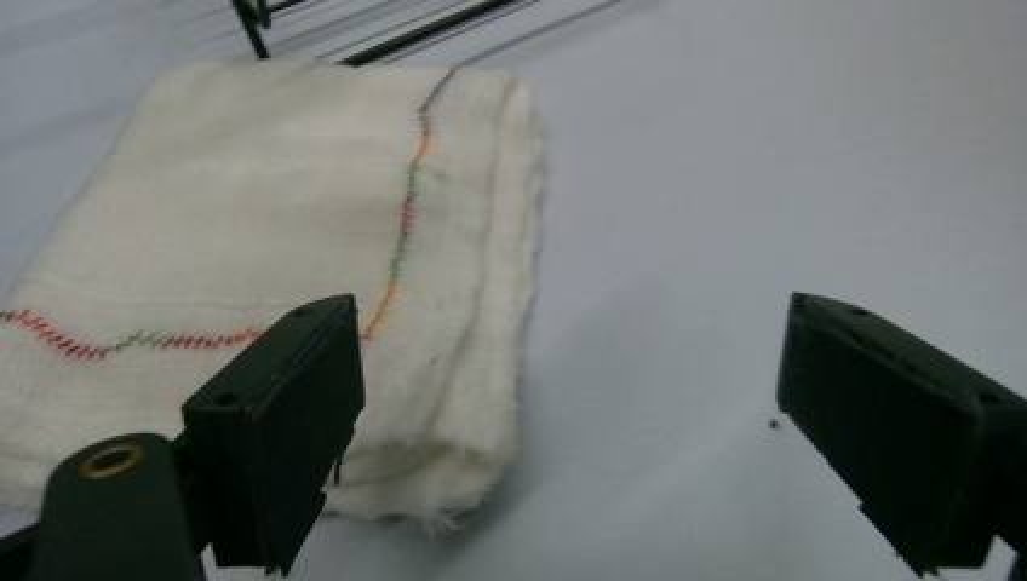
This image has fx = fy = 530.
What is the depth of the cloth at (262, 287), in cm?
16.2
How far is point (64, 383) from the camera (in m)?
0.144
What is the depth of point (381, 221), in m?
0.158
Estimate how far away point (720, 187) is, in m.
0.189
